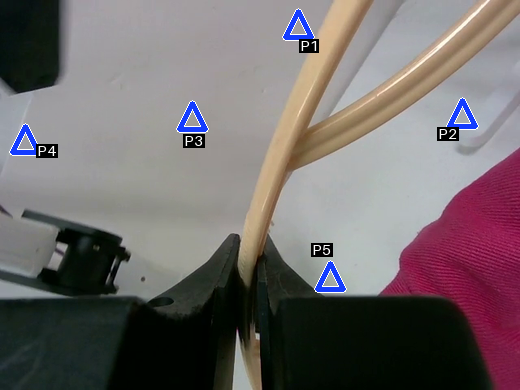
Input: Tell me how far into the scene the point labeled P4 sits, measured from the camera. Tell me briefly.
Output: 61.5 cm from the camera.
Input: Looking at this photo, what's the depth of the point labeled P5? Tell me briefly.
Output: 57.0 cm.
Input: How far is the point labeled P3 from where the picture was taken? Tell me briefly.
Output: 69.6 cm.
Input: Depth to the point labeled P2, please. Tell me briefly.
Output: The point labeled P2 sits about 47.5 cm away.
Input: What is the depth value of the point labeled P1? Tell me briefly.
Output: I'd estimate 67.4 cm.
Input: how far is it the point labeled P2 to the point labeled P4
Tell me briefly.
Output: Somewhere around 77.0 cm.
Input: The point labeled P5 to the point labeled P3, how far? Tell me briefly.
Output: The distance is about 43.5 cm.
